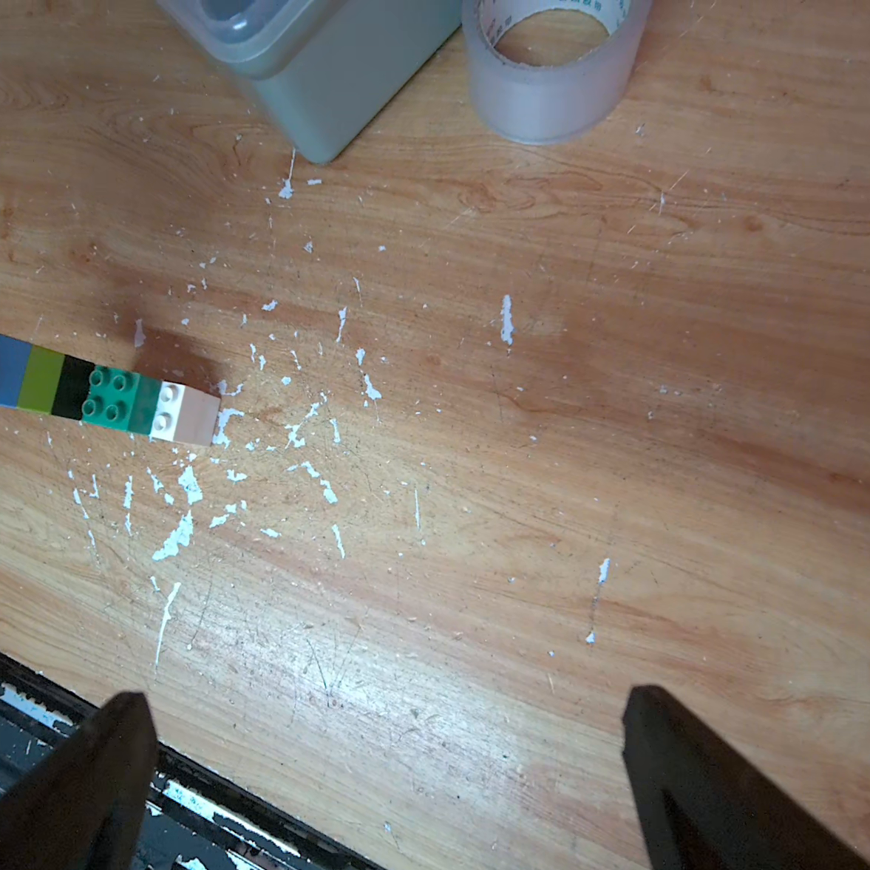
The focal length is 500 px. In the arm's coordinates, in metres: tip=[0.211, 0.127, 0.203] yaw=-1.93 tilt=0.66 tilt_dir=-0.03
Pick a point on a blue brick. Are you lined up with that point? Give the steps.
Blue brick: at (6, 358)
Where the gripper would land if lowered vertically: (473, 586)
Error right in the picture ≈ -0.216 m
Error up in the picture ≈ 0.106 m
Picture right, in the arm's axes = (cos(yaw), sin(yaw)) = (cos(-1.93), sin(-1.93)) = (-0.352, -0.936)
Picture up, in the arm's axes = (-sin(yaw), cos(yaw)) = (0.936, -0.352)
Move = error right × picture right + error up × picture up = -0.216 × (-0.352, -0.936) + 0.106 × (0.936, -0.352) = (0.175, 0.165) m
Target = tip + move = (0.211, 0.127) + (0.175, 0.165) = (0.386, 0.292) m
Distance to move = √(0.175² + 0.165²) = 0.241 m
Lined up (within 0.02 m)? 0.241 ≥ 0.02, so no
